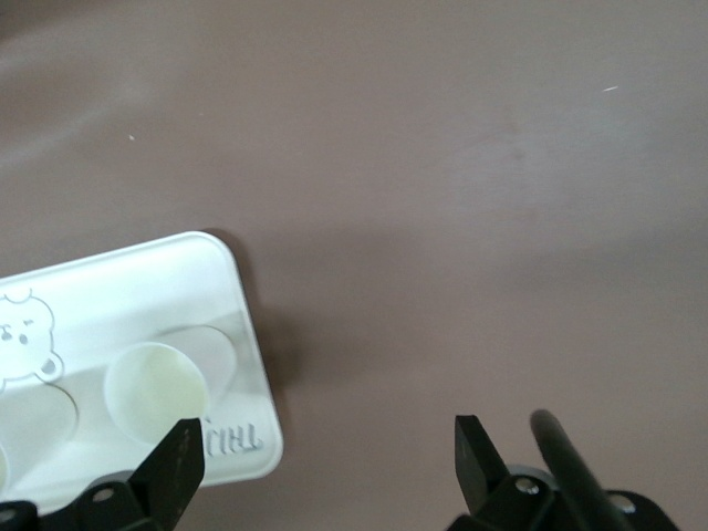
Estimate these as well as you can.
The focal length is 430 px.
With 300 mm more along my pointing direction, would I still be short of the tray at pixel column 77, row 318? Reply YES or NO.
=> NO
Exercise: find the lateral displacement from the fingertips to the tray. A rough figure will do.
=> 237 mm to the left
